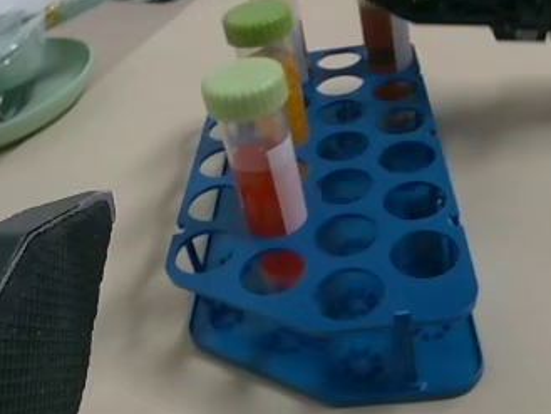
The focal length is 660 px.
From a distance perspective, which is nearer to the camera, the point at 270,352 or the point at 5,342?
the point at 5,342

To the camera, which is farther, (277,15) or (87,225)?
(277,15)

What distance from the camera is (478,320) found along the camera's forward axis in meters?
0.289

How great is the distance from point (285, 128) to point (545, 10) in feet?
0.539

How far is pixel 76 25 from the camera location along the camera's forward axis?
73.2 centimetres

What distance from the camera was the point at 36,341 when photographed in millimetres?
74

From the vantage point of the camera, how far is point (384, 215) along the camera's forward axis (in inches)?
11.32

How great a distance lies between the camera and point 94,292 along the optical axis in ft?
0.309

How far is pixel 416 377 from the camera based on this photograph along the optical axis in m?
0.262

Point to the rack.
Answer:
(391, 262)

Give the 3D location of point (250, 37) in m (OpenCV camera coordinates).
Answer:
(-0.012, -0.080, 0.309)

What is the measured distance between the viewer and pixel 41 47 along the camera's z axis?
1.838 feet

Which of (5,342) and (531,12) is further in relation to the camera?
(531,12)

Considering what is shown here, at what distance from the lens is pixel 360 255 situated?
0.272 metres

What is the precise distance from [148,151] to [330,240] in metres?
0.219

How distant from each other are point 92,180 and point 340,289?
24.7 centimetres

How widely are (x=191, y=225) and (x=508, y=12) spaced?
7.65 inches

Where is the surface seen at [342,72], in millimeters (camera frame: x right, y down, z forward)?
(41, -83, 404)
